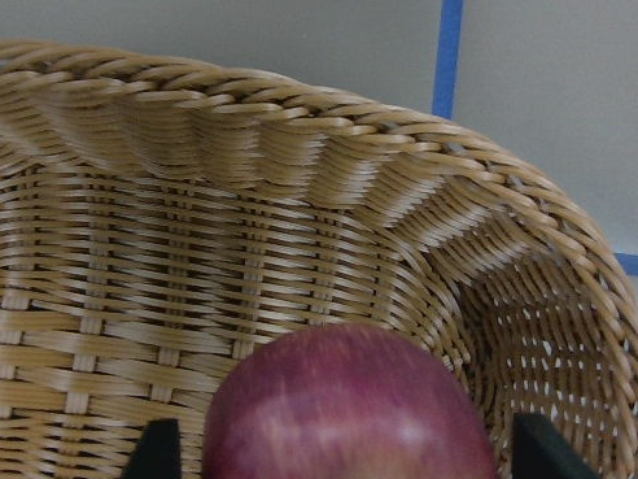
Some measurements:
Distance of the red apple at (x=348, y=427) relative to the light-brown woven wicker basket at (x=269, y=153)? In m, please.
0.119 metres
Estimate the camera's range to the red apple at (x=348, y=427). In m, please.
0.139 metres
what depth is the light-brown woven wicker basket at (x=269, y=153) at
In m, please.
0.227 metres
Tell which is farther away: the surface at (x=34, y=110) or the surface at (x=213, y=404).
The surface at (x=34, y=110)
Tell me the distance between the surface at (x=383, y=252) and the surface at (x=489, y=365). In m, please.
0.068 metres
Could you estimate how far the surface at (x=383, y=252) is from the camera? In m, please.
0.265 metres
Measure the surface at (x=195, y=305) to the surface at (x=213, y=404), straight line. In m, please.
0.099 metres
